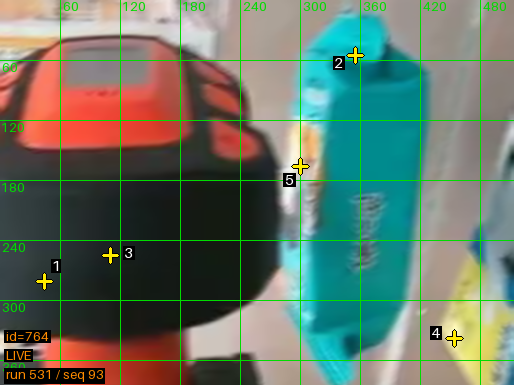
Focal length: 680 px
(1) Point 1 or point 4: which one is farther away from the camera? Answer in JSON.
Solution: {"result": "point 4"}
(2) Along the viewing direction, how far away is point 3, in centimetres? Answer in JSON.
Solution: {"result_cm": 8.8}
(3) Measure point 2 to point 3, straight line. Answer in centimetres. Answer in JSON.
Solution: {"result_cm": 13.9}
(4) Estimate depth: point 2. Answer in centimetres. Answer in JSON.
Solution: {"result_cm": 20.8}
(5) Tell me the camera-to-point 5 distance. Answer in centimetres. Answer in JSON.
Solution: {"result_cm": 23.4}
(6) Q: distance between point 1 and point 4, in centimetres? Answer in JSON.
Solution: {"result_cm": 17.1}
